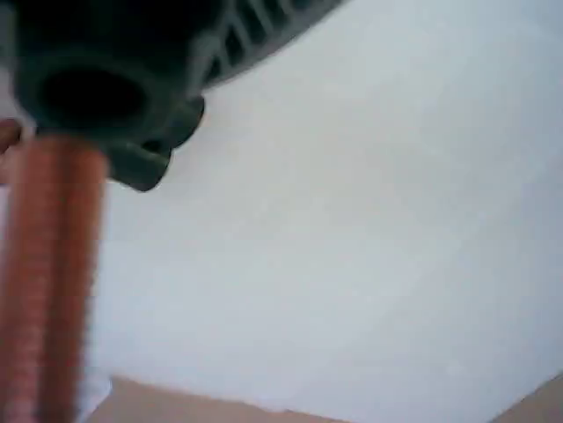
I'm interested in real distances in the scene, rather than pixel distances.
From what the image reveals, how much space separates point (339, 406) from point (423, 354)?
0.153 feet

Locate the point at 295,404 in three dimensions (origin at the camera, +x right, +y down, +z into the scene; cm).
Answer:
(0.9, 9.7, 19.6)

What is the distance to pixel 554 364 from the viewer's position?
0.181 metres

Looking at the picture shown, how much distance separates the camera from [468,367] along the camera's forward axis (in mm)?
188

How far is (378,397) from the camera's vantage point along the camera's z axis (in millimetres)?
190

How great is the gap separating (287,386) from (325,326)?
0.037 metres

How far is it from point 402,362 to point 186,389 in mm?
108

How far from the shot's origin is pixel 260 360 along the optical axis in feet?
0.645

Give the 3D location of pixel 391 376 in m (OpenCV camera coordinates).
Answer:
(0.055, 0.081, 0.191)

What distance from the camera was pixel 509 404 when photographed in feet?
0.592

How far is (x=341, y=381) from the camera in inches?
7.62

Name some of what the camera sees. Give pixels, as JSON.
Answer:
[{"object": "dark sleeve", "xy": [97, 87]}]

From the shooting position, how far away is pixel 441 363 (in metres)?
0.189

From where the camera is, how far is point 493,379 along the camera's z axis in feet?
0.606
